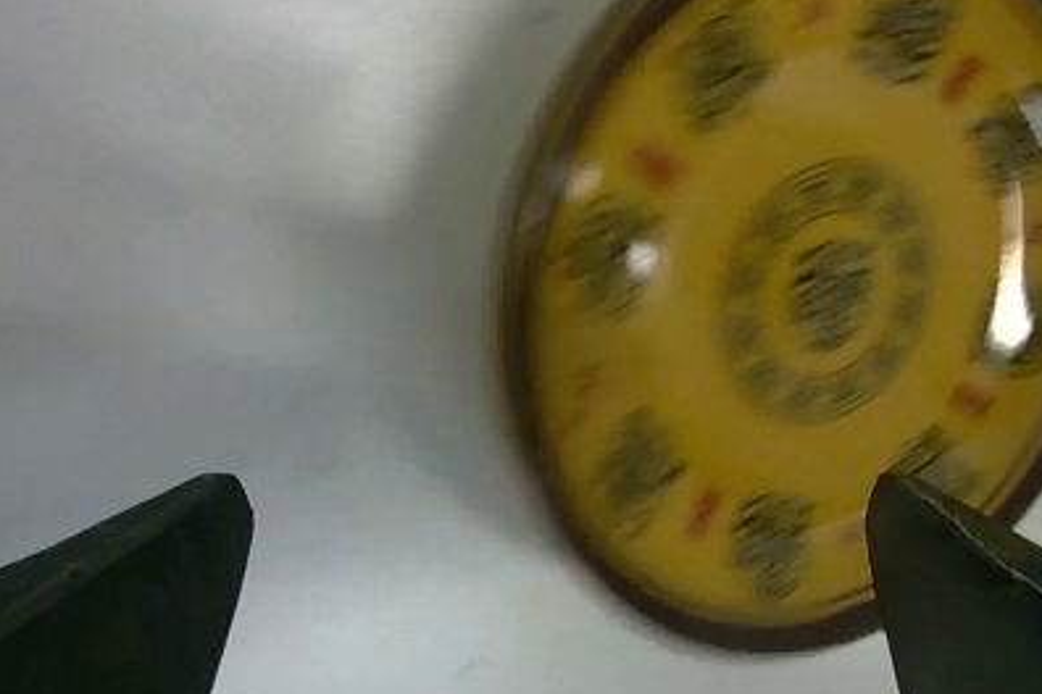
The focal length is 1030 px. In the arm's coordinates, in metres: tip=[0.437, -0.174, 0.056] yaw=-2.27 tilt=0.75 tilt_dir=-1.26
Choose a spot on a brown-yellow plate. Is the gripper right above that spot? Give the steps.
Brown-yellow plate: pixel (822, 240)
Where the gripper would land: (440, 407)
Gap right in the picture ≈ 0.073 m
Gap up in the picture ≈ 0.028 m
Picture right, in the arm's axes = (cos(yaw), sin(yaw)) = (cos(-2.27), sin(-2.27)) = (-0.644, -0.765)
Picture up, in the arm's axes = (-sin(yaw), cos(yaw)) = (0.765, -0.644)
Move = gap right · picture right + gap up · picture up = 0.073 · (-0.644, -0.765) + 0.028 · (0.765, -0.644) = (-0.026, -0.074) m
New position = tip + move = (0.437, -0.174) + (-0.026, -0.074) = (0.411, -0.248) m
Distance to move = √((-0.026)² + (-0.074)²) = 0.078 m
Lined up (within 0.02 m)? 0.078 ≥ 0.02, so no
